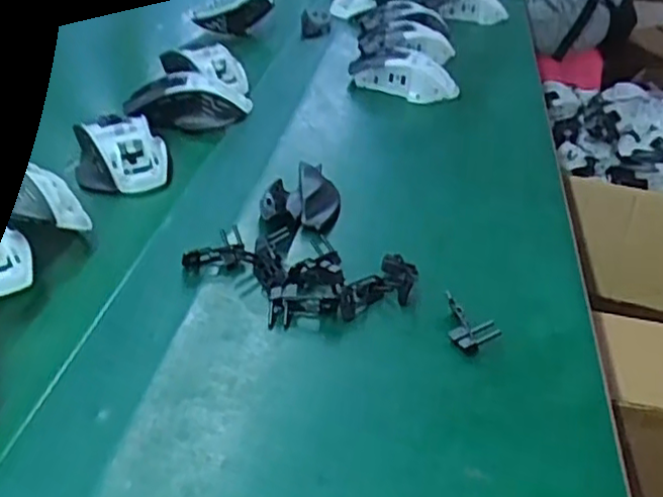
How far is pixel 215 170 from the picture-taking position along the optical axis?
57.6cm

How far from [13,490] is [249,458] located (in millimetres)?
107

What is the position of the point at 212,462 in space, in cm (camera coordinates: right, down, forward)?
(-5.8, 10.4, 34.2)

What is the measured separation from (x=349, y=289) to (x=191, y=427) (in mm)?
129

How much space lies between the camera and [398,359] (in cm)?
41.2

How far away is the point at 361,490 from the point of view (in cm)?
33.6

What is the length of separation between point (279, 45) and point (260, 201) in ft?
1.123

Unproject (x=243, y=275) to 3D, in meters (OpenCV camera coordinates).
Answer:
(-0.058, 0.018, 0.463)

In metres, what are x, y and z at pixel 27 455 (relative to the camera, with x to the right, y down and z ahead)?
(-0.144, 0.098, 0.334)

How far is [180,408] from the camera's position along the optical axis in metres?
0.365

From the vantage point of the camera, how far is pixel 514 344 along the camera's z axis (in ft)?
1.411

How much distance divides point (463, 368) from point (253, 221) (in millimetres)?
180

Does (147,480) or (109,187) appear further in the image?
(109,187)

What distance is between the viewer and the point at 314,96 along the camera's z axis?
68.5cm

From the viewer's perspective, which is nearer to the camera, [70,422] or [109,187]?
[70,422]

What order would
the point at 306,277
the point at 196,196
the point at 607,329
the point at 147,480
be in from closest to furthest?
the point at 147,480
the point at 306,277
the point at 196,196
the point at 607,329

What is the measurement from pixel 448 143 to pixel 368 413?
32.5 centimetres

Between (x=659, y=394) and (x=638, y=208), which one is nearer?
(x=659, y=394)

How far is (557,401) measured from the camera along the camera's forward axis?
0.394 m

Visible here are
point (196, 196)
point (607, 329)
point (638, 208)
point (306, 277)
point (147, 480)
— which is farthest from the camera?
point (638, 208)

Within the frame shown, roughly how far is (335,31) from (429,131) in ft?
0.855

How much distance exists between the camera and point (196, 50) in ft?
2.261

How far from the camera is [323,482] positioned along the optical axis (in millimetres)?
338
